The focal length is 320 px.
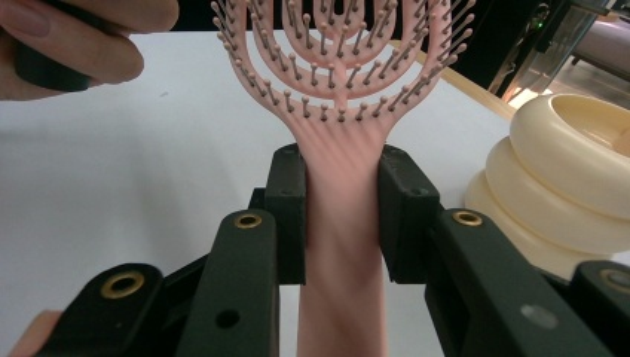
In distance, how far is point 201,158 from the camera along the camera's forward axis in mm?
258

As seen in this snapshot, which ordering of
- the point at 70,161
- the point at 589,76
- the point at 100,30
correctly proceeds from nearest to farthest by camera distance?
the point at 100,30, the point at 70,161, the point at 589,76

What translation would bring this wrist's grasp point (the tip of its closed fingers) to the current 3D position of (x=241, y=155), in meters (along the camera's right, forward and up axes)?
(-0.069, 0.157, 0.026)

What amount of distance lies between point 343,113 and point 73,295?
17.1 centimetres

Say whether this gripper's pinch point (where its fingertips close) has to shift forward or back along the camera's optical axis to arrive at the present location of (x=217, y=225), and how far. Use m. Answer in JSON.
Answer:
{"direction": "forward", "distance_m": 0.102}

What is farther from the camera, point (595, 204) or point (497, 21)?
point (497, 21)

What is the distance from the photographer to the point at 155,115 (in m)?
0.288

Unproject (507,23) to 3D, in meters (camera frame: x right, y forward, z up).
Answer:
(0.732, 1.214, 0.588)

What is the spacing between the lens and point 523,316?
4.8 cm

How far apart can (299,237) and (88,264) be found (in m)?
0.164

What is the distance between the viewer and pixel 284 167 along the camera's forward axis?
0.093m

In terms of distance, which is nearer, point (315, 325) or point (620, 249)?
point (315, 325)

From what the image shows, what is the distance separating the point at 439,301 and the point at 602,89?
3.656 metres

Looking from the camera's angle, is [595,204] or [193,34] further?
[193,34]

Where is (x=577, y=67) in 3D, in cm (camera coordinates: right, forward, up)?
(252.3, 307.7, 106.2)

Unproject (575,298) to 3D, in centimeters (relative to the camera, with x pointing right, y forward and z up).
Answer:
(5.0, 6.1, -2.3)

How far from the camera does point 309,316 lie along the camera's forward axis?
0.097 metres

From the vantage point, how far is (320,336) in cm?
9.5

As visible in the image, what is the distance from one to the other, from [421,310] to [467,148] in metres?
0.205

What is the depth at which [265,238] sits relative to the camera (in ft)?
0.220

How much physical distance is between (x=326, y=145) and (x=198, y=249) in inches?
5.43

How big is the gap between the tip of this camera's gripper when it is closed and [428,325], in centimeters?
12.4

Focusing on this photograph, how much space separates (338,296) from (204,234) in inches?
5.42

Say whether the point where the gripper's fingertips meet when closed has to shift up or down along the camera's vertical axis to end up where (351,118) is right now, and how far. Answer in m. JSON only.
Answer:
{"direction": "up", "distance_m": 0.025}

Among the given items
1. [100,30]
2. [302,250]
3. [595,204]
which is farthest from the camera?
[595,204]

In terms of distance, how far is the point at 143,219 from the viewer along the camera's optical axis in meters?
0.208

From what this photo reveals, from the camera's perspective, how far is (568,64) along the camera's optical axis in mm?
3109
